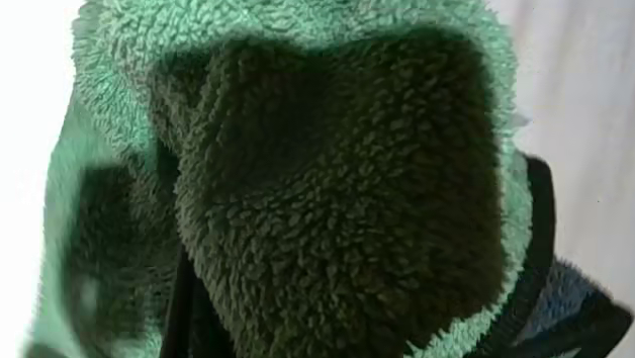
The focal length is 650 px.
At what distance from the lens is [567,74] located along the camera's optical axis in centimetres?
22.4

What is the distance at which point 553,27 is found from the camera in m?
0.223

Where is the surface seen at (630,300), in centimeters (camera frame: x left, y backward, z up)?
(-10.3, -23.3, -4.2)

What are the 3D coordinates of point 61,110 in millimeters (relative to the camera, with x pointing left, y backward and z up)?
(75, -182, 20)

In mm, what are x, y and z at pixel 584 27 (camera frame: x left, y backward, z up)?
(-82, -225, 46)

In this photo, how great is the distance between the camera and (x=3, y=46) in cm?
17.7

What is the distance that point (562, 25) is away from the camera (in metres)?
0.223

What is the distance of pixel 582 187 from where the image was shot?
0.227 meters

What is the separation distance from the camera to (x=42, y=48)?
18.0 cm

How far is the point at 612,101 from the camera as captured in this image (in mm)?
229

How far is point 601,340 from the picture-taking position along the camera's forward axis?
0.230m

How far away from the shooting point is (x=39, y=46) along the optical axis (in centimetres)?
18.0
